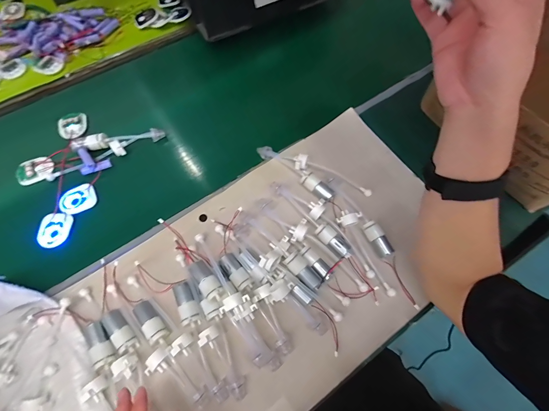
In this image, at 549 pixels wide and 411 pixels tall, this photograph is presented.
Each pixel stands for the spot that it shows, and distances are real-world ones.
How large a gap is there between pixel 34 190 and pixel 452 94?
0.934m

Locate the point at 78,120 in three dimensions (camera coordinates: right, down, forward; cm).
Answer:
(-38.5, -16.8, 57.1)

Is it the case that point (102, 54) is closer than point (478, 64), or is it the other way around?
point (478, 64)

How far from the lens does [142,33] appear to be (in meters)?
0.672

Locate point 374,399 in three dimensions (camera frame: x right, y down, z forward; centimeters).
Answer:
(16.2, 31.6, 47.1)

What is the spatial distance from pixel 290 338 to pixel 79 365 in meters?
0.280

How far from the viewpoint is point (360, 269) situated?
442 millimetres

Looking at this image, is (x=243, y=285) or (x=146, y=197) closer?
(x=243, y=285)

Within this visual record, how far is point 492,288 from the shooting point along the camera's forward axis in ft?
1.113

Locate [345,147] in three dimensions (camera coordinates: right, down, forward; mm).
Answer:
(134, -109, 547)

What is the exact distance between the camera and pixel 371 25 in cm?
94.6

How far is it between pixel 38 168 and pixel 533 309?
75.6 centimetres

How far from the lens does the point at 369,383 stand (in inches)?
18.87

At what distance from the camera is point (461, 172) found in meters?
0.298

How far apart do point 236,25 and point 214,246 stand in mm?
512

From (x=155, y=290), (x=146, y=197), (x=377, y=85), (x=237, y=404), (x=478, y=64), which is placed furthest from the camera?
(x=377, y=85)

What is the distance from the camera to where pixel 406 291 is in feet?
1.428

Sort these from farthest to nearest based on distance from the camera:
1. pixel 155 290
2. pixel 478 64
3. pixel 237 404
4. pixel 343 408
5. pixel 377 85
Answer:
pixel 377 85, pixel 343 408, pixel 155 290, pixel 237 404, pixel 478 64

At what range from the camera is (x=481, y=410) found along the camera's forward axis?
902 millimetres

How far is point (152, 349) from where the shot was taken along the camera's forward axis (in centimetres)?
39.7

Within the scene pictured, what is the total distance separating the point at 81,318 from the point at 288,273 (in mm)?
297

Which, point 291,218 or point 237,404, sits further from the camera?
point 291,218

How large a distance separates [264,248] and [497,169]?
1.012 ft
